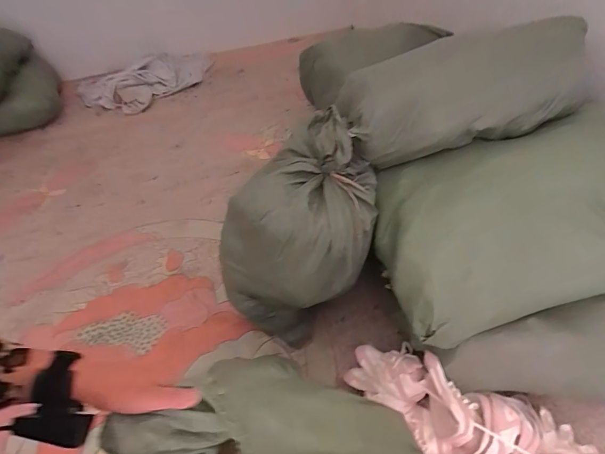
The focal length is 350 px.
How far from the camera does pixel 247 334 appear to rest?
1351mm

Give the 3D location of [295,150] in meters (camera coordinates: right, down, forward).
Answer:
(-0.025, -0.264, 1.214)

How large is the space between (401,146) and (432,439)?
0.85 meters

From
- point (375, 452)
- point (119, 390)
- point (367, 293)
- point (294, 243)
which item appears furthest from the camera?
point (367, 293)

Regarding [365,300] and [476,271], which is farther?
[365,300]

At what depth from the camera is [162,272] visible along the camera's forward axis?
1572 mm

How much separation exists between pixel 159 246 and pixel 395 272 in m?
1.17

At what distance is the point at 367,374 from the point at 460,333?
0.34 metres

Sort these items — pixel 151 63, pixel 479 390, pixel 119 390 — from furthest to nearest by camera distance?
pixel 151 63, pixel 479 390, pixel 119 390

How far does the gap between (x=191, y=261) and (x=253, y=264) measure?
0.68 meters

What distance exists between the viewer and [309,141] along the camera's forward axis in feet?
3.80

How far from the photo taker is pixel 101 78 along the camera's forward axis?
244.5 cm

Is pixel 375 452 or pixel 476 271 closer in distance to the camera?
pixel 375 452

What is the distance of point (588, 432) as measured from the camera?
1060 millimetres

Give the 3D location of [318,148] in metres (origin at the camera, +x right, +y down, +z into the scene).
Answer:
(0.048, -0.234, 1.053)

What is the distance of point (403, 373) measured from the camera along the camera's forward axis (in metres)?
1.03

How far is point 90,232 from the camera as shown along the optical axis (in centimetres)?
179.4

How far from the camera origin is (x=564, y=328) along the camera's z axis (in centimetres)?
98.7

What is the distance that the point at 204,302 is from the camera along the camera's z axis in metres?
1.47

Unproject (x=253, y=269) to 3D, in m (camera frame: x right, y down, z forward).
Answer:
(-0.143, 0.125, 1.041)

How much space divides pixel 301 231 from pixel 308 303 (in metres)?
0.22

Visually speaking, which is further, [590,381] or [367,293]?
[367,293]

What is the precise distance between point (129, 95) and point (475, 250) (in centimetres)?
219.1
